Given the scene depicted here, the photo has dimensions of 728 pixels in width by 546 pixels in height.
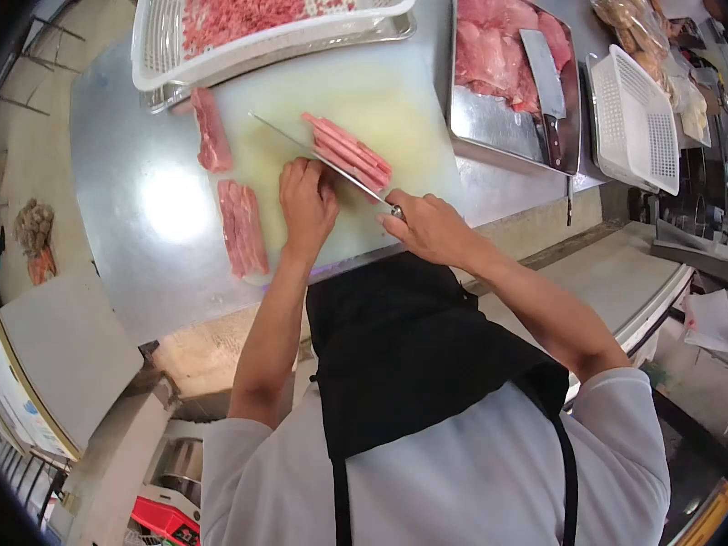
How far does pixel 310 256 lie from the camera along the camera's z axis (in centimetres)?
37.9

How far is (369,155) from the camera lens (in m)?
0.38

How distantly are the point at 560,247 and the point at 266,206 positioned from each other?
1.66 meters

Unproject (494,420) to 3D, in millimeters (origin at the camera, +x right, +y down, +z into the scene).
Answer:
(103, 120, 183)

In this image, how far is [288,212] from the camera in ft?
1.19

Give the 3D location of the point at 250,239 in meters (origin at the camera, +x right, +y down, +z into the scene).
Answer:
(-0.167, -0.049, 0.386)

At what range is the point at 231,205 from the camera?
361 mm

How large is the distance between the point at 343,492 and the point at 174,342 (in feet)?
5.43

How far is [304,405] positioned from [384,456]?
0.12 metres

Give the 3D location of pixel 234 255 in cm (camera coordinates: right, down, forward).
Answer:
(-19.2, -2.5, 38.3)

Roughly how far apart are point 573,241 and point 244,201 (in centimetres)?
182.8

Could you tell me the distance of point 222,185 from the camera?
0.35m

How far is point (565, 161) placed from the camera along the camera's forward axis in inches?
17.01

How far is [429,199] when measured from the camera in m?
0.33

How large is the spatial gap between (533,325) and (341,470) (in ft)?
0.88

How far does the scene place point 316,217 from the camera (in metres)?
0.36

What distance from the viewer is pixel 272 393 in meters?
0.34
